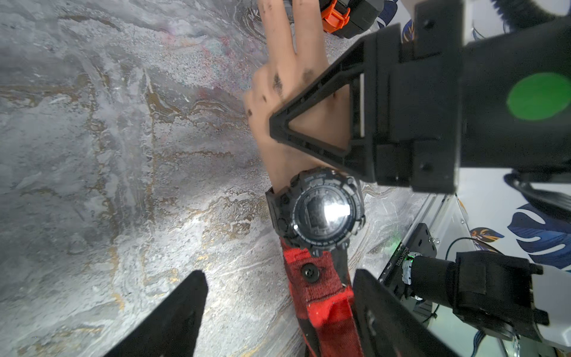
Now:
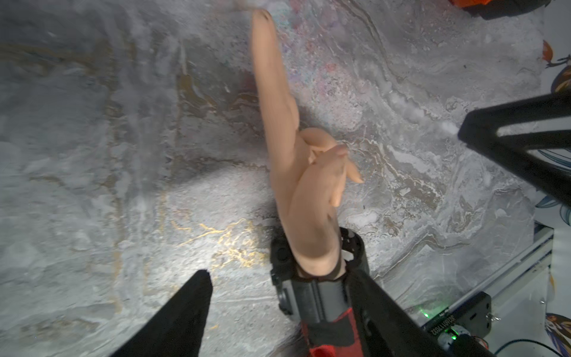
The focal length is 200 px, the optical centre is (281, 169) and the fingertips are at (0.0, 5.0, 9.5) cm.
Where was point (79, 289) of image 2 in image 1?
[79, 293]
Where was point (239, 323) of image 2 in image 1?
[239, 294]
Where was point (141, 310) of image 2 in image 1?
[144, 301]
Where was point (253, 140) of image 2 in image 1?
[215, 134]
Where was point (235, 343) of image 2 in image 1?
[240, 315]
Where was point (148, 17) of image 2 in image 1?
[117, 57]
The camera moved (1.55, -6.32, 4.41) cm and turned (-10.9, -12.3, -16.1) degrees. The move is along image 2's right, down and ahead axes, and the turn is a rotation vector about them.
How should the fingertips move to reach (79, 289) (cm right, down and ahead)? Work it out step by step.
Match in image 1: (79, 293)
Lens distortion: small
Corrected for the turn = (79, 293) rotated by (10.9, 12.3, 16.1) degrees = (145, 190)
Shift in y = 190 - 289 = -99 px
Pixels from centre = 190 - 169 = 21 px
Depth = (focal length * move down - pixels from centre * move ahead) / shift = (200 * (-6.32) - 21 * 4.41) / (-99) = (-1264 - 92.61) / (-99) = -1356.61 / (-99) = 13.7 cm
Right of the camera ≈ -13.9 cm
Down from the camera ≈ 7.8 cm
Offset = (right, down, depth) - fingertips = (-13.9, 7.8, 13.7) - (0.0, 5.0, 9.5) = (-13.9, 2.8, 4.2) cm
Between the fingers? no
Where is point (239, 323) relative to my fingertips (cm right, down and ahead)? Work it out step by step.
Match in image 1: (239, 294)
Lens distortion: small
Corrected for the turn = (239, 294) rotated by (10.9, 12.3, 16.1) degrees = (260, 235)
Shift in y = 235 - 323 = -88 px
Pixels from centre = 235 - 169 = 66 px
Depth = (focal length * move down - pixels from centre * move ahead) / shift = (200 * (-6.32) - 66 * 4.41) / (-88) = (-1264 - 291.06) / (-88) = -1555.06 / (-88) = 17.7 cm
Right of the camera ≈ -3.6 cm
Down from the camera ≈ 12.9 cm
Offset = (right, down, depth) - fingertips = (-3.6, 12.9, 17.7) - (0.0, 5.0, 9.5) = (-3.6, 7.9, 8.2) cm
Between the fingers? no
